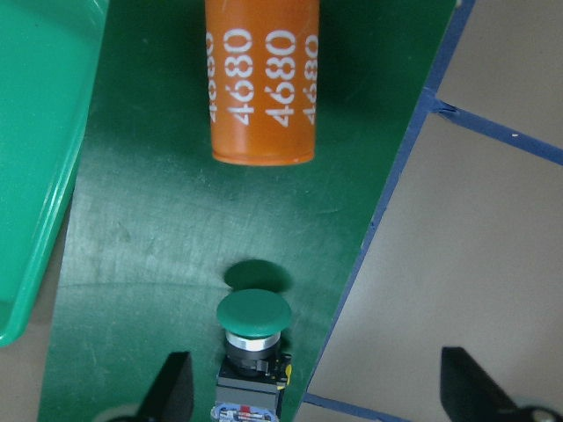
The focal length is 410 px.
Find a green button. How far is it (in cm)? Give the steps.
Pixel: (252, 312)
Endpoints: (216, 313), (290, 313)
Size in pixels = 290 - 216 = 74 px
Physical size ≈ 3.8 cm
Depth = focal length × physical size / size in pixels = 410 × 3.8 / 74 = 21.1 cm
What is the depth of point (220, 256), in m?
0.217
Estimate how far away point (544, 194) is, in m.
0.290
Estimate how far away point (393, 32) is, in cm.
18.7
